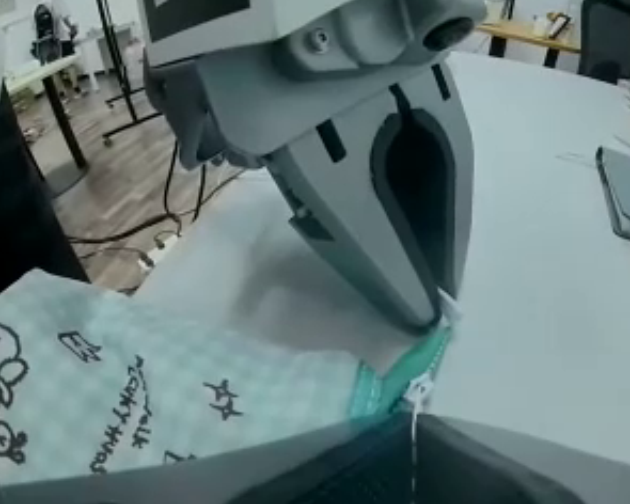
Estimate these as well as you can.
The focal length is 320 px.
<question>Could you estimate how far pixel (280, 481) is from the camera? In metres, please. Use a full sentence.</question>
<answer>The camera sees pixel (280, 481) at a depth of 0.050m.</answer>
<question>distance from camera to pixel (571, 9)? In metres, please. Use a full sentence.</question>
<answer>From where the picture was taken, pixel (571, 9) is about 1.801m away.</answer>
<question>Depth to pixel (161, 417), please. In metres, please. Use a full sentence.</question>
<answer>Pixel (161, 417) sits 0.098m from the camera.</answer>
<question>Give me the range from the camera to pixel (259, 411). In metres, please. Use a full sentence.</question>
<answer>Pixel (259, 411) has a depth from the camera of 0.099m.</answer>
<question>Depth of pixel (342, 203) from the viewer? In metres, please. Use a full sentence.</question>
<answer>The z-distance from the camera to pixel (342, 203) is 0.115m.</answer>
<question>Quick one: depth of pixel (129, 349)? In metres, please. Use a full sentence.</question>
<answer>Pixel (129, 349) has a depth from the camera of 0.115m.</answer>
